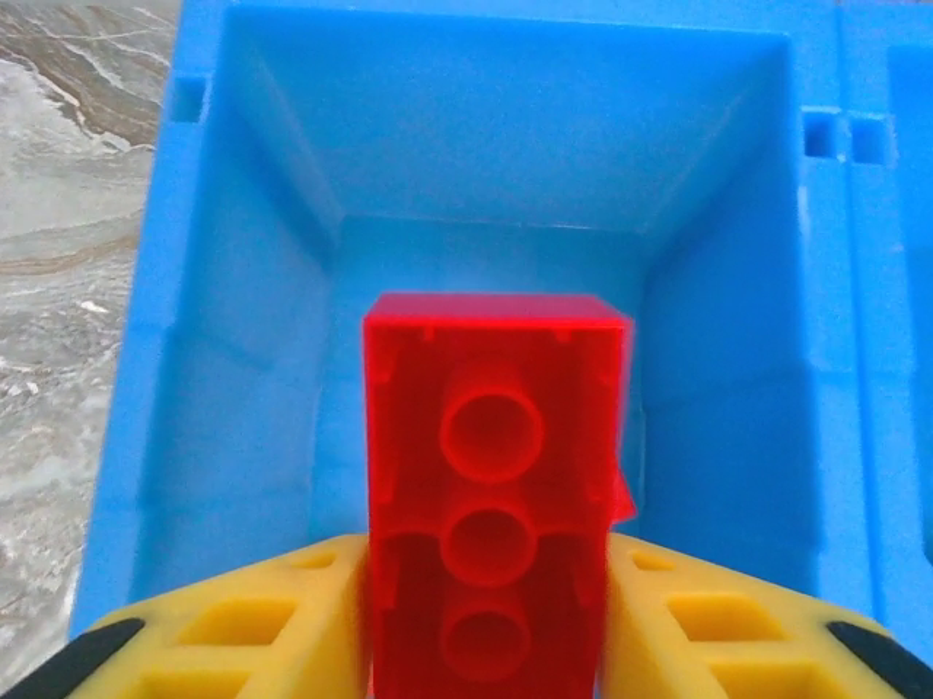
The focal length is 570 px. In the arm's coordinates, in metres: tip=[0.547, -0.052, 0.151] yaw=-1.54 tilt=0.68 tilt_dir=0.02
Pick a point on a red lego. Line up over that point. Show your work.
Red lego: at (496, 497)
Spot straight below the gripper: (481, 565)
Offset right in the picture ≈ 0.001 m
Offset up in the picture ≈ 0.011 m
Picture right, in the arm's axes = (cos(yaw), sin(yaw)) = (cos(-1.54), sin(-1.54)) = (0.031, -1.000)
Picture up, in the arm's axes = (-sin(yaw), cos(yaw)) = (1.000, 0.031)
Move = offset right × picture right + offset up × picture up = 0.001 × (0.031, -1.000) + 0.011 × (1.000, 0.031) = (0.011, -0.001) m
New position = tip + move = (0.547, -0.052) + (0.011, -0.001) = (0.558, -0.053) m
Distance to move = √(0.011² + (-0.001)²) = 0.011 m
Lined up to begin with (within 0.02 m)? 0.011 < 0.02, so yes
